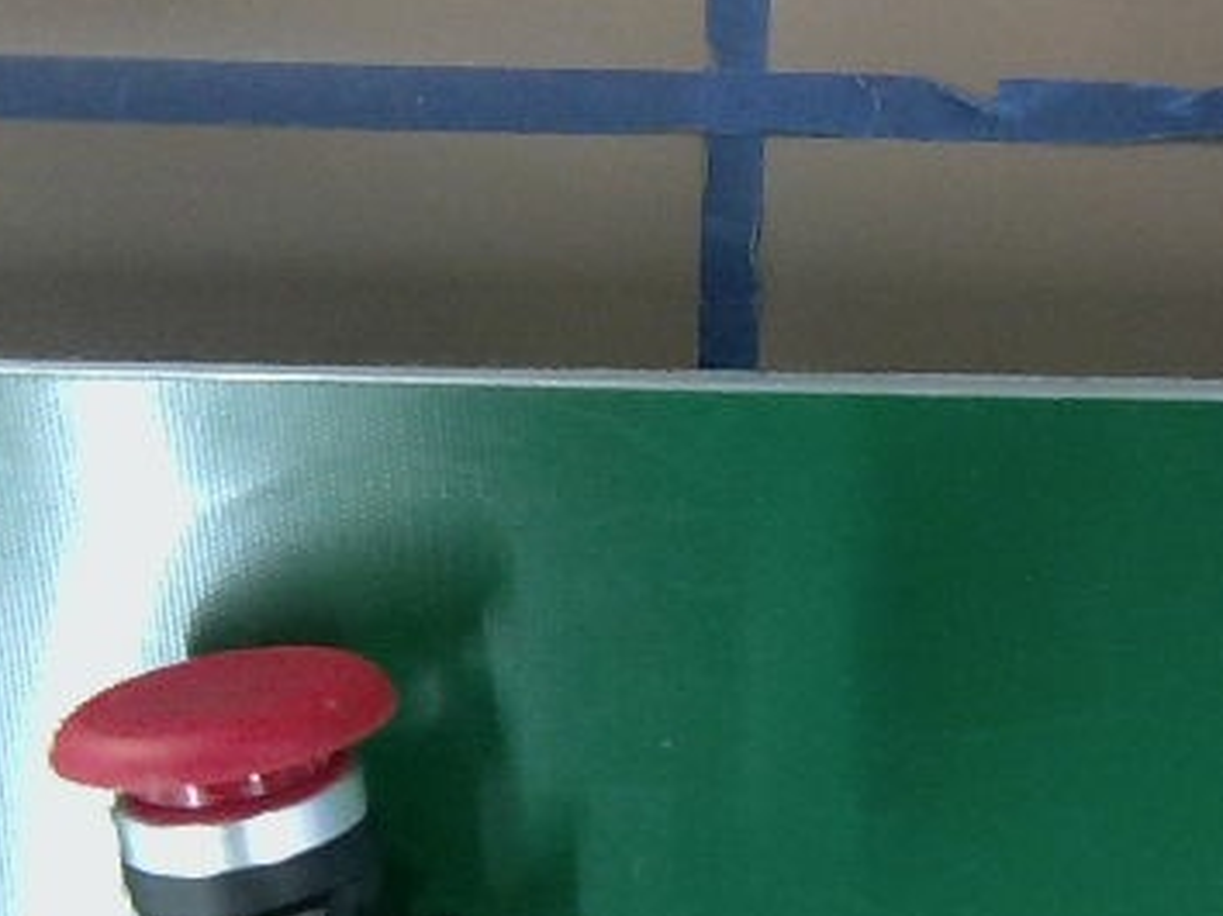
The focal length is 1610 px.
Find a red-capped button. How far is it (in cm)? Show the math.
Position in the image: (243, 731)
Opposite edges: (53, 763), (396, 702)
Apparent size = √((396 − 53)² + (763 − 702)²) = 348 px
Physical size ≈ 3.9 cm
Depth = focal length × physical size ÷ apparent size = 1610 × 3.9 ÷ 348 = 18.0 cm
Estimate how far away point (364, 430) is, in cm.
20.2
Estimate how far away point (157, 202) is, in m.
0.26
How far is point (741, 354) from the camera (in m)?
0.27
